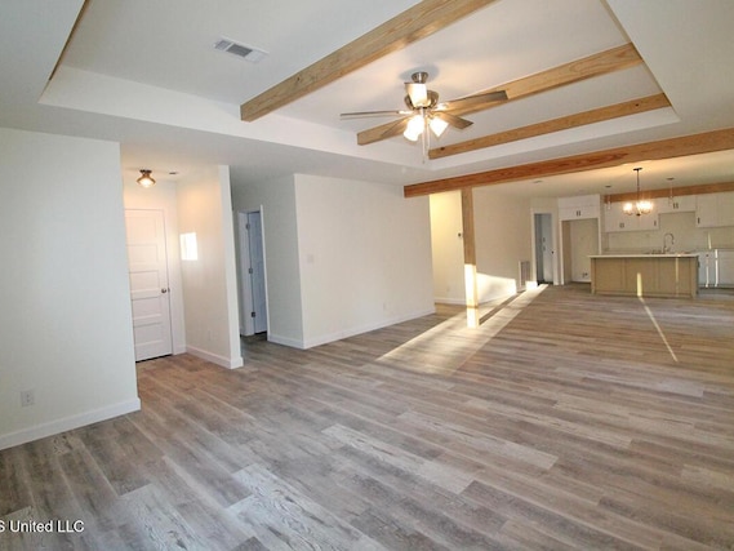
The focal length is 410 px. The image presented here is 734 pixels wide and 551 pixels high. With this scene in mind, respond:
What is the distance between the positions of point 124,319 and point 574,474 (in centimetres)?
379

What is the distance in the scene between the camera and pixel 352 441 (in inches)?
116

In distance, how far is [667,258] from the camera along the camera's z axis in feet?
26.8

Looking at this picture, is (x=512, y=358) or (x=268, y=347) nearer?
(x=512, y=358)

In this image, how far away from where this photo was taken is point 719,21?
2081 millimetres

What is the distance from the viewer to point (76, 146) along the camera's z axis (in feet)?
11.6

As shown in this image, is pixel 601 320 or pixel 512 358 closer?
pixel 512 358

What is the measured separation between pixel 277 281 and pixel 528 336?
373 centimetres

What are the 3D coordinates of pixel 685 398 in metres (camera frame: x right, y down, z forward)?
(2.67, 1.03, 3.29)

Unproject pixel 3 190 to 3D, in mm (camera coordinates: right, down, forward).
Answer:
(-2778, -652, 3227)

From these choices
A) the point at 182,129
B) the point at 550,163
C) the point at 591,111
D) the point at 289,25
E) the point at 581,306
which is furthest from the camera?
the point at 581,306

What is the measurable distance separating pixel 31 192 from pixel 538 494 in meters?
4.20

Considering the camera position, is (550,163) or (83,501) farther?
(550,163)

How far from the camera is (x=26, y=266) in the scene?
3.32 m

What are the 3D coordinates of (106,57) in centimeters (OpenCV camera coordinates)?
(-169, -142, 272)

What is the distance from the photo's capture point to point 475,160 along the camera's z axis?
5374 mm

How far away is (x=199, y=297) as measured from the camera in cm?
555

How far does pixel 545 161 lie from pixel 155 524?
18.1 ft

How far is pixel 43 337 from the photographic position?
3388 millimetres

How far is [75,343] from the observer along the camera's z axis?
353 centimetres

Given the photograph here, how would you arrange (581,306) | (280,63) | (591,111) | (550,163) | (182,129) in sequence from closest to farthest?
(280,63)
(182,129)
(591,111)
(550,163)
(581,306)

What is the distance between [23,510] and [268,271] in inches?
163

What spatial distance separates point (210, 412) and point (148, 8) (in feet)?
9.92
